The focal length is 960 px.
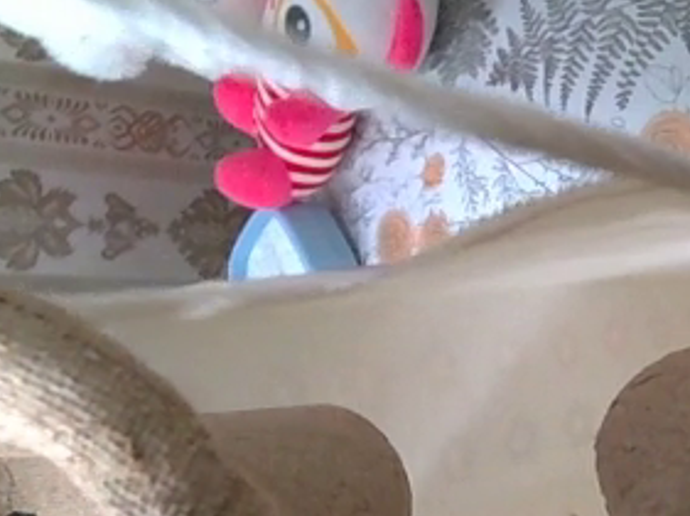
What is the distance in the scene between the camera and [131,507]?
64 millimetres

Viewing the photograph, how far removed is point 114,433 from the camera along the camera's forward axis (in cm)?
6.5

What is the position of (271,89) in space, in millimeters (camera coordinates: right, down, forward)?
(-42, -100, 597)

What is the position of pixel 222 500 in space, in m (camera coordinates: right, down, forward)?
(-0.008, 0.016, 0.063)

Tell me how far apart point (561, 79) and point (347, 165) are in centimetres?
20.0

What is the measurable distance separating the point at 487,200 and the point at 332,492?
45.6cm

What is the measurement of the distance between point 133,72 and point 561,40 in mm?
310

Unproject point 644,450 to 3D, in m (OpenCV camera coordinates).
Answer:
(0.025, 0.016, 0.077)

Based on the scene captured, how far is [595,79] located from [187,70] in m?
0.38

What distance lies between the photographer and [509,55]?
1.707 ft

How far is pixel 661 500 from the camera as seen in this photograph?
2.30 inches

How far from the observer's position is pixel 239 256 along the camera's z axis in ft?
2.20

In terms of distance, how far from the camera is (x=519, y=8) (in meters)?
0.51

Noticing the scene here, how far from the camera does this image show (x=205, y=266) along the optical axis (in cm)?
77.3

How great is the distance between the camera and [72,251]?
0.72m

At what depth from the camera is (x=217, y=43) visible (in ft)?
2.10
